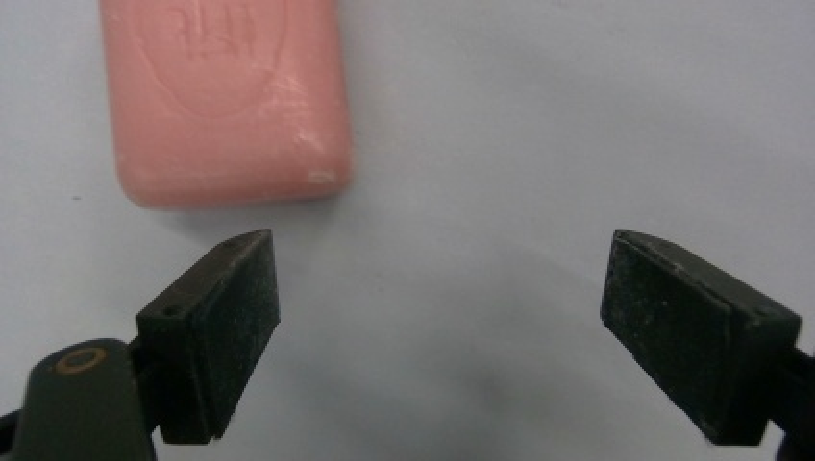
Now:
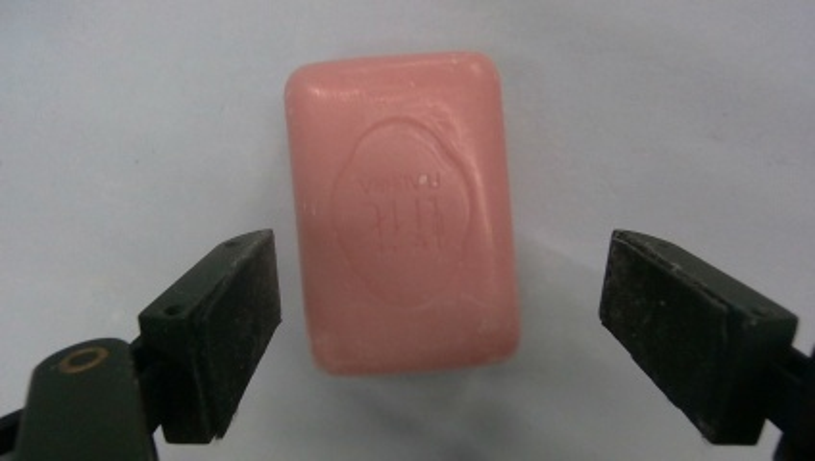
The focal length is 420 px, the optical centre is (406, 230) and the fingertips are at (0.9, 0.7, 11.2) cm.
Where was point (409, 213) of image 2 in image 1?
[218, 19]
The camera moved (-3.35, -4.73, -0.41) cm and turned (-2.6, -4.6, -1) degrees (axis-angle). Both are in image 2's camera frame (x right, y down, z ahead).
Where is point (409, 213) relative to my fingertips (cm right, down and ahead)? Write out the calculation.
In image 1: (218, 19)
Lens distortion: small
Without the rotation = (218, 19) rotated by (2.6, 4.6, 1) degrees = (257, -1)
Parallax in y = -1 - 213 = -214 px
Pixels from centre = -1 - 230 = -231 px
Depth = (focal length · move down - pixels from centre · move ahead) / parallax = (420 · (-4.73) - (-231) · (-0.41)) / (-214) = (-1986.6 - 94.71) / (-214) = -2081.31 / (-214) = 9.7 cm
Right of the camera = (x - centre x) · depth / focal length = (409 - 406) · 9.7 / 420 = 0.1 cm
Down from the camera = (y - centre y) · depth / focal length = (213 - 230) · 9.7 / 420 = -0.4 cm
Offset = (right, down, depth) - fingertips = (0.1, -0.4, 9.7) - (0.9, 0.7, 11.2) = (-0.8, -1.1, -1.5) cm
Is that point where the fingertips would close? maybe
